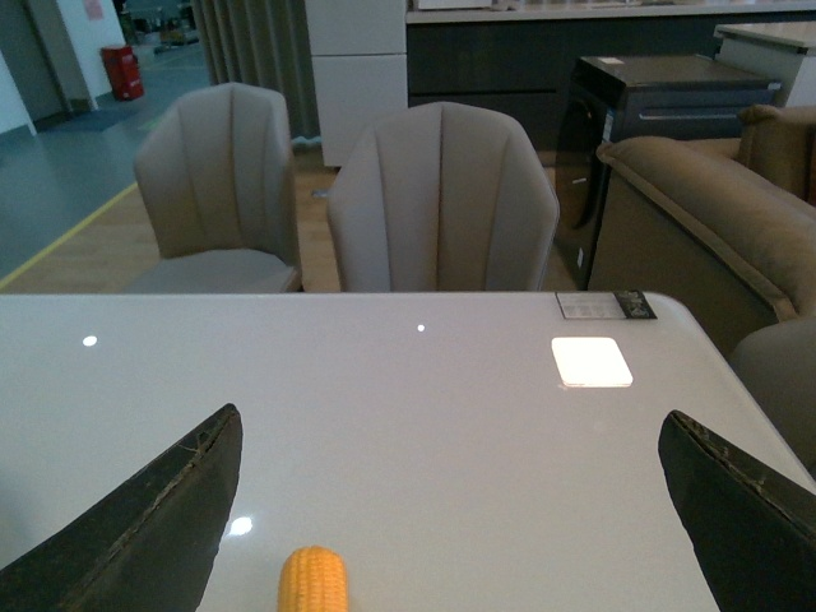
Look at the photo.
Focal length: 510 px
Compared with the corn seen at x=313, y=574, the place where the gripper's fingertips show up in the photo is higher.
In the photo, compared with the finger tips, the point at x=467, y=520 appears lower.
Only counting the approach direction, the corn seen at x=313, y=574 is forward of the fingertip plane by 144 millimetres.
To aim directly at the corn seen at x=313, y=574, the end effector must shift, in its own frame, down.
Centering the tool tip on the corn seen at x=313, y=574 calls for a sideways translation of 77 millimetres to the left.
